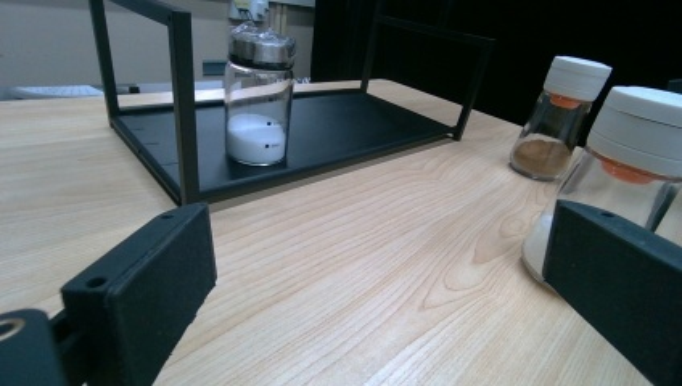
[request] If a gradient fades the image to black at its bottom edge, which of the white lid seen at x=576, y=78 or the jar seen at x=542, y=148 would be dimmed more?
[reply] The jar
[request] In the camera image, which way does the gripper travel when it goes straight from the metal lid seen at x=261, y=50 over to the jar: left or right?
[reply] Right
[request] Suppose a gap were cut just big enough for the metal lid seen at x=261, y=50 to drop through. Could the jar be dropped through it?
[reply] No
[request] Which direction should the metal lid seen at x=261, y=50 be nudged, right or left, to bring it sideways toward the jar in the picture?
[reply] Right
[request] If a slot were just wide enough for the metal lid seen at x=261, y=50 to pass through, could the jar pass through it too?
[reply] No
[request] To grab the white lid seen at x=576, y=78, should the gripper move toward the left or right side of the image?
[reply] Right
